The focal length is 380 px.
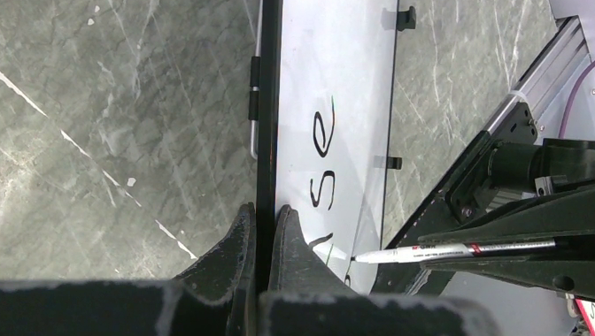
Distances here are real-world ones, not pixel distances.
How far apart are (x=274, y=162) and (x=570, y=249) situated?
0.18 m

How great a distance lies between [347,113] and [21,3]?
0.23m

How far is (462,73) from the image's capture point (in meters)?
0.49

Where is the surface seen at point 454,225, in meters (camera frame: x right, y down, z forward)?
(0.209, 0.077, 0.511)

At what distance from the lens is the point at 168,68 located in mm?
304

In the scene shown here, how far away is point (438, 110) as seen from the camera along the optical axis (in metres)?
0.47

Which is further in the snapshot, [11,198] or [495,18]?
[495,18]

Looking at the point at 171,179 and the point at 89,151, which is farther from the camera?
the point at 171,179

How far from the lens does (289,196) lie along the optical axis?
0.493ft

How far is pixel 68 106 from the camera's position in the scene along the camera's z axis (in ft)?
0.89

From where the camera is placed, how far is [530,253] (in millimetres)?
219

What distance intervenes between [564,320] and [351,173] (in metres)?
0.72

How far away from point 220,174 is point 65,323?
0.31 m

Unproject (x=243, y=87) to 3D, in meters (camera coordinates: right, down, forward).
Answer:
(-0.048, -0.071, 0.340)

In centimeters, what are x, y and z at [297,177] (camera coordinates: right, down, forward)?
(0.0, 0.4, 15.8)

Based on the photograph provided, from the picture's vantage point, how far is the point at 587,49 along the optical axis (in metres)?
0.64

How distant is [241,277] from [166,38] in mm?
269

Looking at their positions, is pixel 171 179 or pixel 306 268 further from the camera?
pixel 171 179

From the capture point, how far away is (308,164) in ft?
0.55

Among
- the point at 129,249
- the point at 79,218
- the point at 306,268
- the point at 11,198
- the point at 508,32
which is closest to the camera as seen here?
the point at 306,268

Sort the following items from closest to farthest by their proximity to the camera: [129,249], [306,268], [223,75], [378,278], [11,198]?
[306,268]
[11,198]
[129,249]
[223,75]
[378,278]

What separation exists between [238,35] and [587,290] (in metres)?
0.30

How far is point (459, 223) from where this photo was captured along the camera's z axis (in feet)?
1.68
